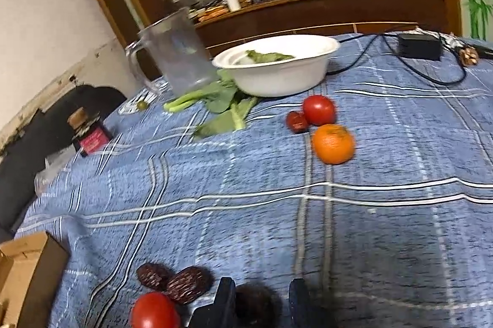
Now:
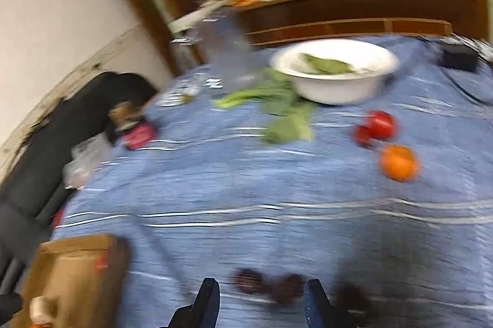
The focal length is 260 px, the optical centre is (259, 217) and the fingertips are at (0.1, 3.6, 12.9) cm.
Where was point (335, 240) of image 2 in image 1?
[250, 230]
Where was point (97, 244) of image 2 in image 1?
[39, 244]
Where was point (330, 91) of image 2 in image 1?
[265, 81]
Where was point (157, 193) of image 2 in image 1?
[96, 194]
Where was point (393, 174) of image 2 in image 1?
[321, 155]
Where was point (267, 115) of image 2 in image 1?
[210, 113]
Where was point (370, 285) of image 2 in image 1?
[283, 279]
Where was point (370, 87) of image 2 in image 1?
[308, 74]
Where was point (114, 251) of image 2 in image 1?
[53, 250]
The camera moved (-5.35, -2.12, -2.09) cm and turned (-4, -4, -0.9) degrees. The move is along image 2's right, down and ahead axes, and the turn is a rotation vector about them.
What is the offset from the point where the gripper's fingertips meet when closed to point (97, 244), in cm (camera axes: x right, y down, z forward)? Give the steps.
Match in image 1: (39, 244)
Lens distortion: too large to triangulate
Estimated depth ≈ 26.4 cm
Right of the camera ≈ -19.1 cm
Down from the camera ≈ 3.2 cm
From the fingertips = (right, down, depth) - fingertips = (-19.1, 3.2, 26.4) - (0.1, 3.6, 12.9) = (-19.2, -0.4, 13.5) cm
Is that point where the fingertips would close? no
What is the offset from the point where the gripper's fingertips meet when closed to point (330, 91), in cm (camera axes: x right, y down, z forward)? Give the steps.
Match in image 1: (265, 81)
Lens distortion: too large to triangulate
Estimated depth ≈ 26.5 cm
Right of the camera ≈ 8.2 cm
Down from the camera ≈ -14.4 cm
From the fingertips = (right, down, depth) - fingertips = (8.2, -14.4, 26.5) - (0.1, 3.6, 12.9) = (8.1, -18.0, 13.6) cm
Is that point where the fingertips would close? no
